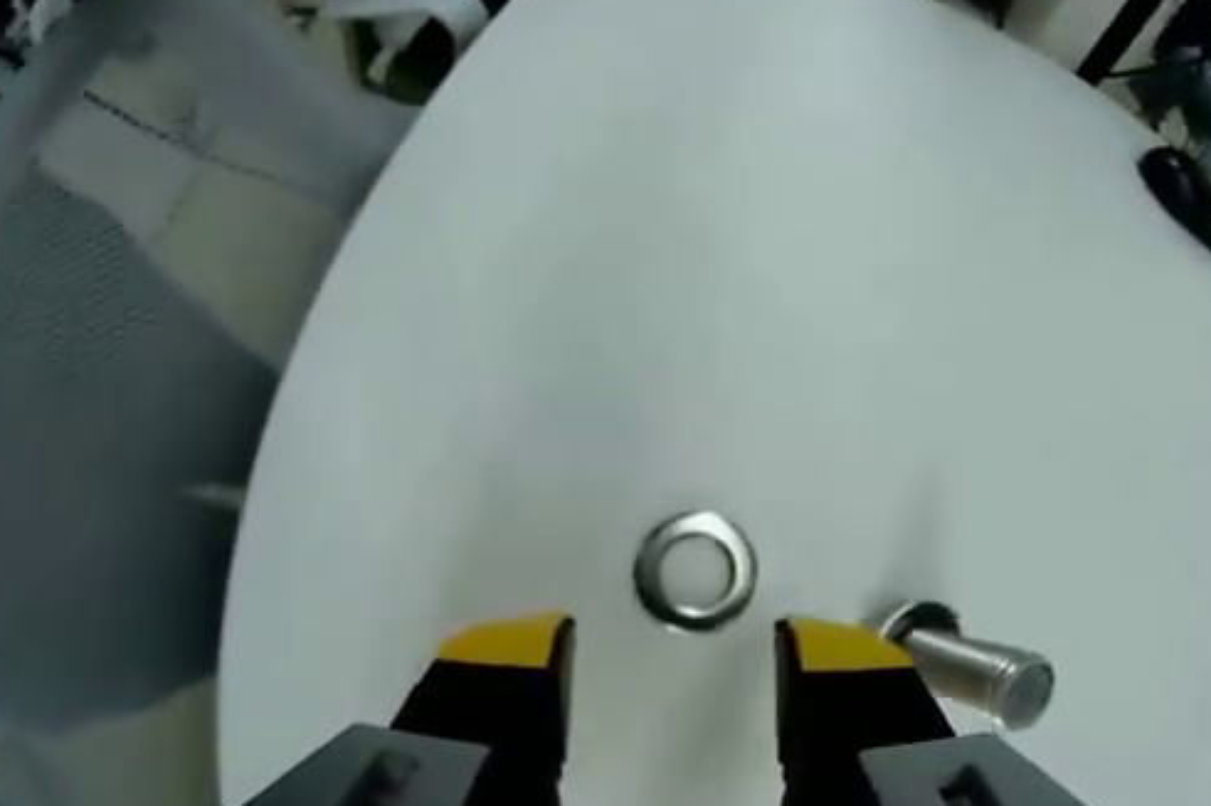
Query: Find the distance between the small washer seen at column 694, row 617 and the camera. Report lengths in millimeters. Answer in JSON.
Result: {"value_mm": 144}
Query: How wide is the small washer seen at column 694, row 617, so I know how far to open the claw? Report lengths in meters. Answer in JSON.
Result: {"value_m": 0.036}
